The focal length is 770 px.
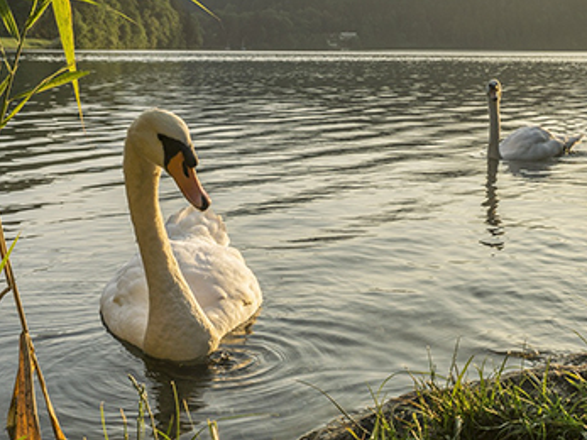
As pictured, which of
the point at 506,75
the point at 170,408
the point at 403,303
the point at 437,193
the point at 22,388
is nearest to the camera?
the point at 22,388

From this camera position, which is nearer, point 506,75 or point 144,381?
point 144,381

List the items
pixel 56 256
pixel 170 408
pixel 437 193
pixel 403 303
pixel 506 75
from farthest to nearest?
pixel 506 75 → pixel 437 193 → pixel 56 256 → pixel 403 303 → pixel 170 408

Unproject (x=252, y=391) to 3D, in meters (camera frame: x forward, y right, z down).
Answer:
(5.36, -0.27, 1.17)

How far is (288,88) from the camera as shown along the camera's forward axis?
125 feet

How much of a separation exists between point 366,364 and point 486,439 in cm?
242

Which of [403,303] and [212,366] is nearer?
[212,366]

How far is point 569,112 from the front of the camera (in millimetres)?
26820

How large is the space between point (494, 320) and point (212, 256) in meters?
2.50

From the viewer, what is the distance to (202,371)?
5757mm

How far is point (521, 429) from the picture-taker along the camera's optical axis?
11.0ft

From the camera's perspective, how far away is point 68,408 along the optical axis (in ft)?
17.2

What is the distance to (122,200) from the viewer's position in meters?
12.0

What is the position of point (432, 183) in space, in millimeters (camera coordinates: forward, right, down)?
(13364, 2429, -637)

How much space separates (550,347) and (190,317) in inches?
108

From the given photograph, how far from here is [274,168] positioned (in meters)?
15.0

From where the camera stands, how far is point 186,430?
4.96 m

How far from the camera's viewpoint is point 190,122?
23.2 metres

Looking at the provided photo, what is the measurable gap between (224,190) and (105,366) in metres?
7.20

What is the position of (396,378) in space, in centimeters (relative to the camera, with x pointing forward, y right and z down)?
(553, 74, 113)

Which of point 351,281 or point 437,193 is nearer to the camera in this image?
point 351,281

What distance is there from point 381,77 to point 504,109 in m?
23.4

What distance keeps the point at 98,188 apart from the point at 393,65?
64.7 metres
